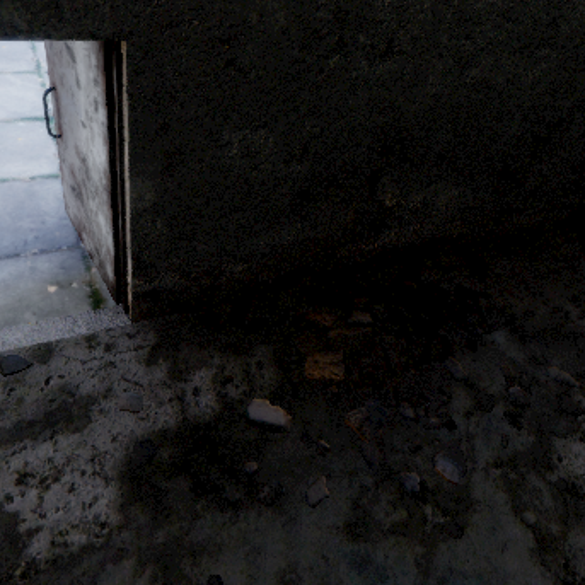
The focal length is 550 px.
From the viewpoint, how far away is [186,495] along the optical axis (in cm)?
347

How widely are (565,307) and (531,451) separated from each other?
173 centimetres

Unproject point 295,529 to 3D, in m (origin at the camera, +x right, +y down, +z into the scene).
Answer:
(0.03, 1.40, 3.45)

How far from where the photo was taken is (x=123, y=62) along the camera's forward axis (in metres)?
2.70

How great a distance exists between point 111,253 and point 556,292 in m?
4.14

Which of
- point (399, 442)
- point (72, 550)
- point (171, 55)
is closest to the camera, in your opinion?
point (171, 55)

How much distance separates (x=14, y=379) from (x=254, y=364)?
160cm

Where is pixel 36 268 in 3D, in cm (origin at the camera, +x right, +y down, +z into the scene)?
(-205, -22, 450)

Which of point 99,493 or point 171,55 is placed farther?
point 99,493

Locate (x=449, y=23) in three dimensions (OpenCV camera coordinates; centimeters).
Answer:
(99, -170, 323)

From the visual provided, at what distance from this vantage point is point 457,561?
3485mm

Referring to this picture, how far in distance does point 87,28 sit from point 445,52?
7.20 feet

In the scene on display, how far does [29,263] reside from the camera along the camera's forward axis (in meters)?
4.52

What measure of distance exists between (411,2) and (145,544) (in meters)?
3.45

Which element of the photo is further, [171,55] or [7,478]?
[7,478]

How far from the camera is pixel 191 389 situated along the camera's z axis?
3.93 m

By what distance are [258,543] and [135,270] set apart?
6.17 feet

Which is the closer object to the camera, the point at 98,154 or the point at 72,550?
the point at 72,550

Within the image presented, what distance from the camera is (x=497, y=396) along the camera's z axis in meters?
4.35

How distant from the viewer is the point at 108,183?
11.3ft

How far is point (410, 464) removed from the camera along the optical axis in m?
3.85

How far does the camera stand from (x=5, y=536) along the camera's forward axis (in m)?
3.17

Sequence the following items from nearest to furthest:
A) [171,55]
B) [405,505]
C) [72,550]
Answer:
1. [171,55]
2. [72,550]
3. [405,505]
